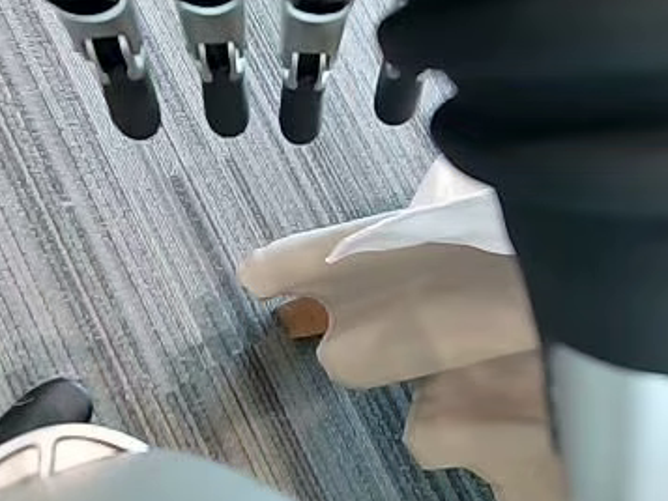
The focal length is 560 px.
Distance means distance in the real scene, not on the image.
Measure the straight-line distance from the point at (105, 380) to the point at (290, 378). Use a full sentence.

The vector from the point at (105, 380) to the point at (290, 378) has a length of 7.6 inches.

Measure the straight-line distance from the point at (43, 94) to the point at (322, 406). Use a full sentence.

The vector from the point at (43, 94) to the point at (322, 406) has a length of 18.0 inches.

Measure the straight-line distance from the point at (290, 380) to the point at (350, 313). Use a full sentence.

The vector from the point at (290, 380) to the point at (350, 313) has a length of 5.6 inches.

Find the distance between the point at (350, 313) and the camera. Use a full sentence.

From the lens, the point at (350, 313) is about 21.1 inches away.

The point at (43, 94) is how far from the camera? Use a full sentence.

From the look of it, the point at (43, 94) is 22.7 inches from the camera.

What's the z-distance of the point at (109, 393) from the camera? Use a full sentence.

The point at (109, 393) appears at a camera distance of 22.1 inches.

